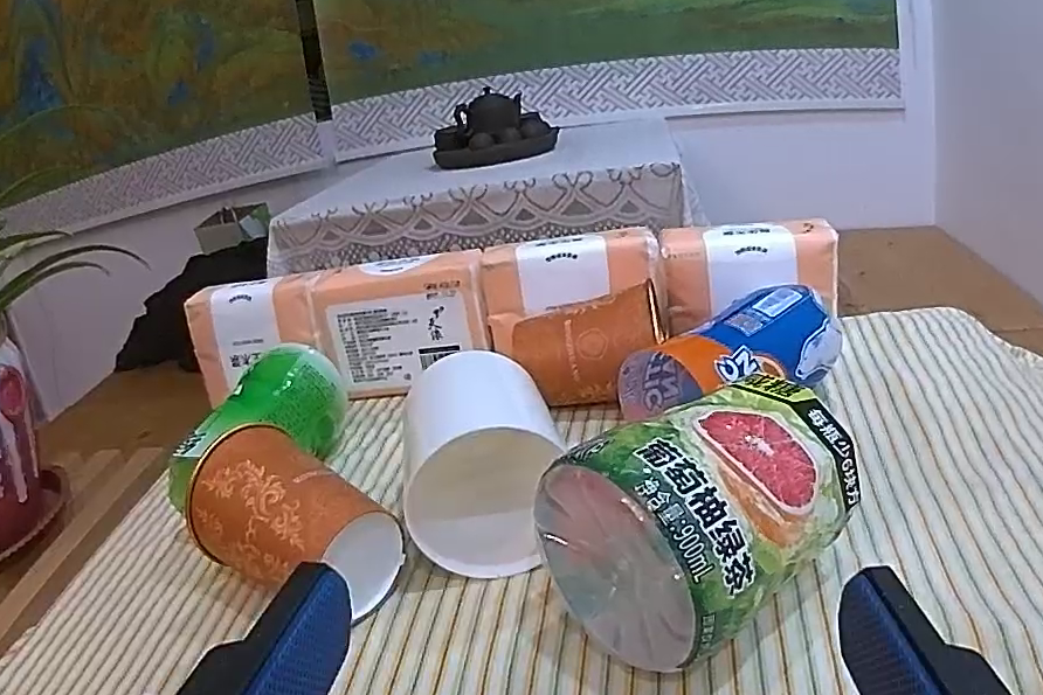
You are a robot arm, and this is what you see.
Q1. Should the camera pan left to bring the grapefruit-label bottle located at (700, 520) to the centre of the shot?
A1. No.

Q2. If the gripper ignored the item closer to the image's bottom edge, which of the grapefruit-label bottle located at (700, 520) or the blue-label bottle located at (736, 347) would it pick?
A2. The blue-label bottle.

Q3. To drag the grapefruit-label bottle located at (700, 520) toward the centre of the photo, which way should it be pulled, right or left?
A3. Left.

